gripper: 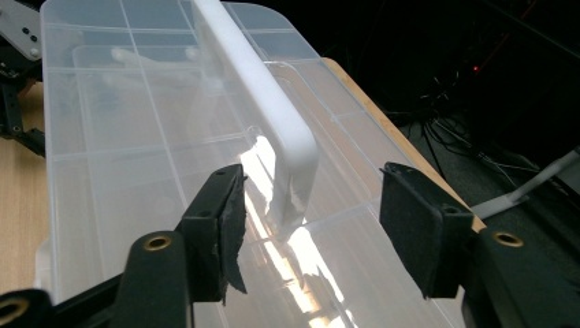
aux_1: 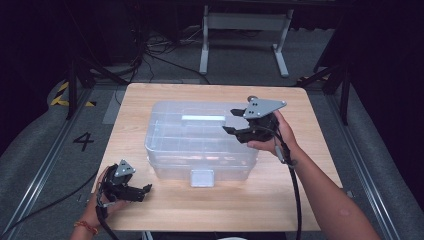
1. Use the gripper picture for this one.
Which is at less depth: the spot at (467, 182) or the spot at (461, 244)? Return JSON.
{"result": "spot at (461, 244)"}
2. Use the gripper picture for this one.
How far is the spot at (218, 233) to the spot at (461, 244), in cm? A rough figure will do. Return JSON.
{"result_cm": 6}
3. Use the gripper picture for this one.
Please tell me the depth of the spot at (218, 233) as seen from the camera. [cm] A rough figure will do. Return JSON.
{"result_cm": 7}
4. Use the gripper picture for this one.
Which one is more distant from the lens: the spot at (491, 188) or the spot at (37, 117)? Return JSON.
{"result": "spot at (491, 188)"}
